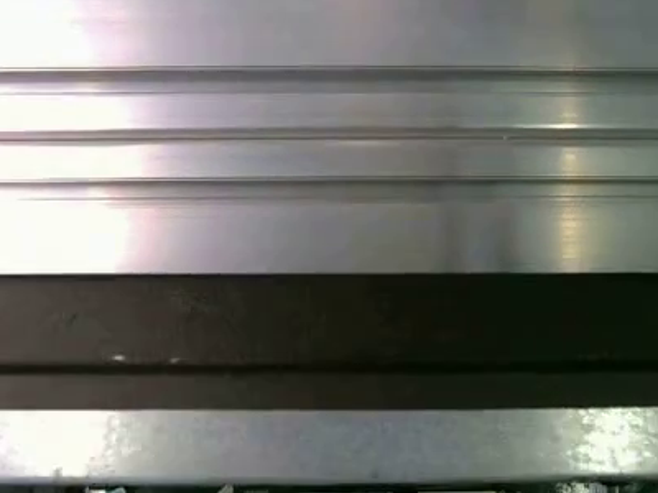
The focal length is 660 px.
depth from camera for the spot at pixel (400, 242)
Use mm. Maybe 240 millimeters.
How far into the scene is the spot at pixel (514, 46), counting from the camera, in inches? Roughly 9.3 inches.
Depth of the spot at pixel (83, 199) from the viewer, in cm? That's 24.1 centimeters.
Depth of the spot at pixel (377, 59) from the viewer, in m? Roughly 0.237 meters from the viewpoint.
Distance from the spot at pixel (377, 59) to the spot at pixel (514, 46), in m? Around 0.050 meters.
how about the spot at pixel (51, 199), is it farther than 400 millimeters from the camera no
